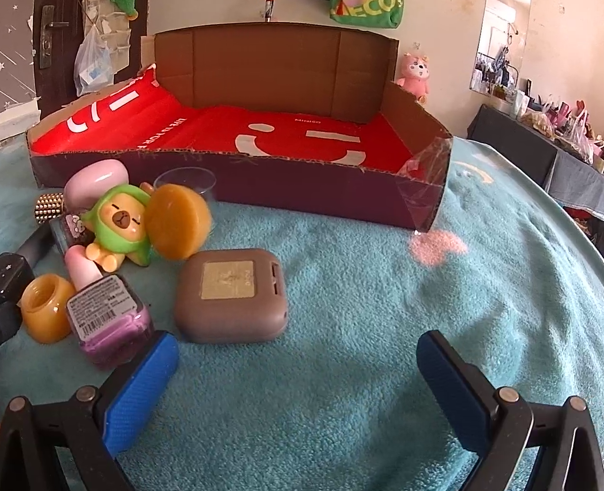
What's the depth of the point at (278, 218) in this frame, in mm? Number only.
191

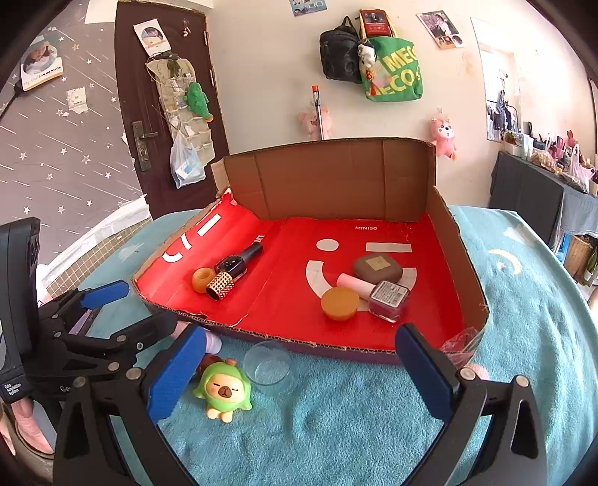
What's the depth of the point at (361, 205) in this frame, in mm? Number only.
357

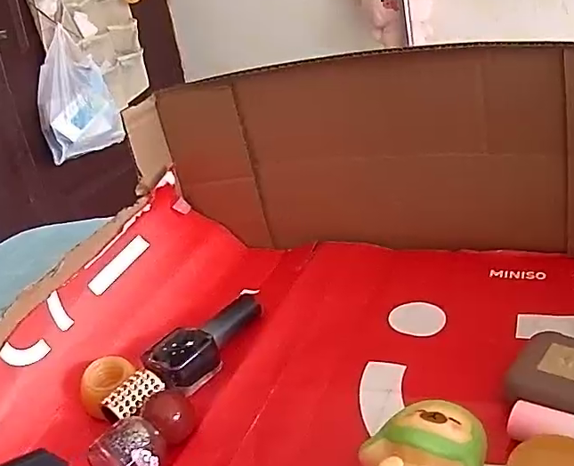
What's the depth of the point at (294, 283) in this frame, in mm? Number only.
350

